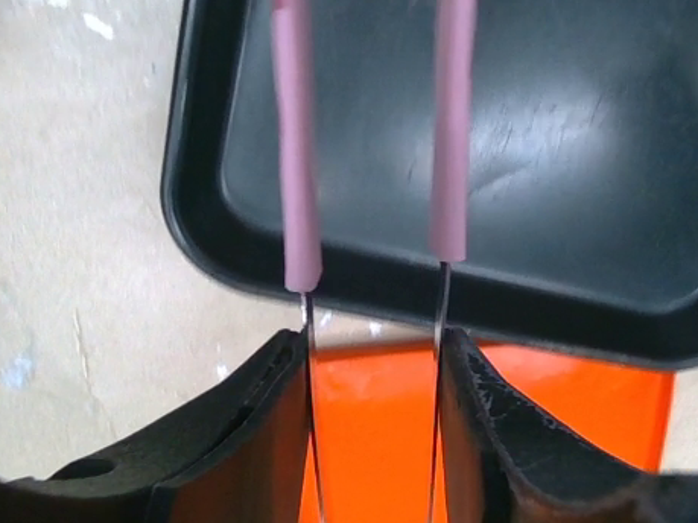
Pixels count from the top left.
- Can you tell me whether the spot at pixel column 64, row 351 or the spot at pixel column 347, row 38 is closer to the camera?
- the spot at pixel column 347, row 38
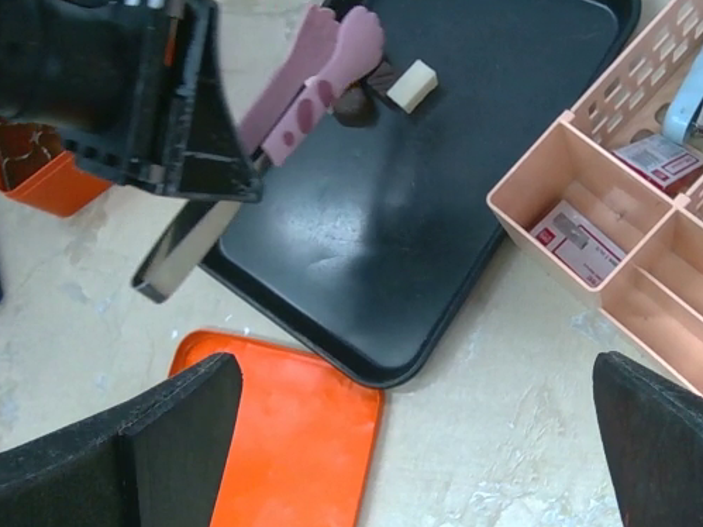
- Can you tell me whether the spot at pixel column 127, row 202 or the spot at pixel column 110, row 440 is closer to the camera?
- the spot at pixel column 110, row 440
